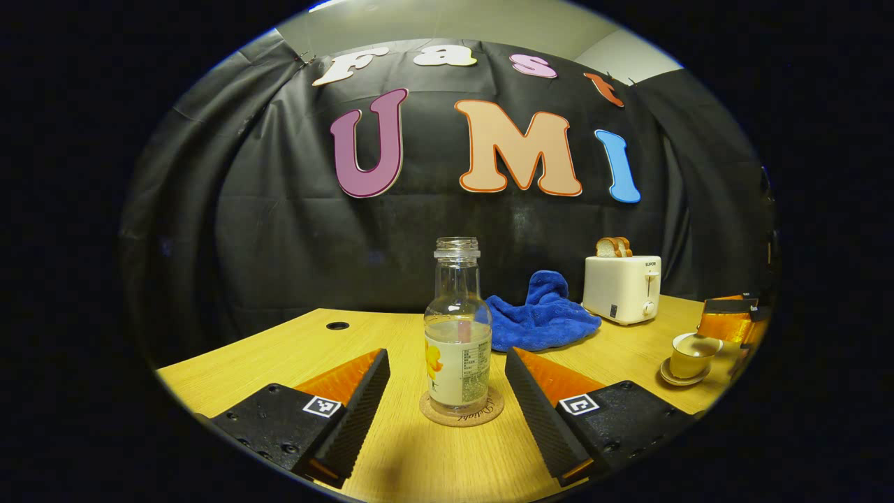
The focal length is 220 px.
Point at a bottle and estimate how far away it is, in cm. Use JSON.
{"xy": [457, 320], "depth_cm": 15.6}
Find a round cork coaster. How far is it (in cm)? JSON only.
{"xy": [489, 413], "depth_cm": 15.7}
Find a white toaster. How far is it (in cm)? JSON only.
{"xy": [622, 278], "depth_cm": 34.4}
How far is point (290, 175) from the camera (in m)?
0.491
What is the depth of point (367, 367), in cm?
11.6
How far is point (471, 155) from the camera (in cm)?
48.6
